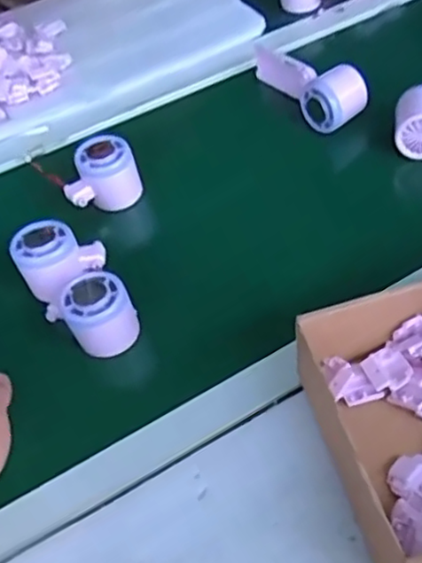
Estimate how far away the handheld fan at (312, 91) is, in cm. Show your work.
Edges: (255, 73), (368, 99)
Physical size ≈ 13.6 cm
Apparent size = √((368 - 255)² + (99 - 73)²) = 116 px
Focal length ≈ 640 px
Distance from the camera = focal length · physical size / apparent size = 640 · 13.6 / 116 = 75.0 cm
